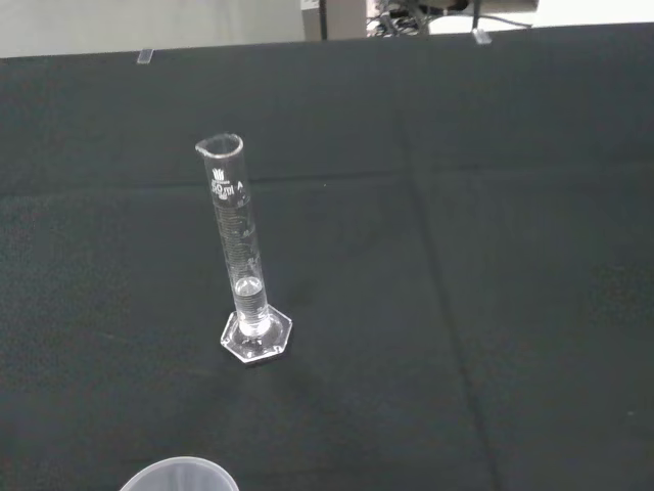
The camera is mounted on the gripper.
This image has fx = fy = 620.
[request] Give the 3D distance separating the surface at 414,199 and the surface at 172,207. I need it in inches.
[reply] 10.2
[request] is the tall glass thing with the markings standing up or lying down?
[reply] it's standing upright.
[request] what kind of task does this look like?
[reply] measuring or pouring a liquid
[request] Compare the depth of the surface at 633,443 and the surface at 189,85. Which is farther?
[reply] surface at 189,85
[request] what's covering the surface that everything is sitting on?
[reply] it's covered with a dark, nearly black cloth.
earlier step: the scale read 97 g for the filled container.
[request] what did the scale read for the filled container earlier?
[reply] the scale read 97 g.
[request] Compute the depth of the surface at 250,19 in camera coordinates. I need it in inches.
[reply] 72.2
[request] Which of these two is further from the camera: the graduated cylinder located at 242,269, the surface at 172,207?
[reply] surface at 172,207
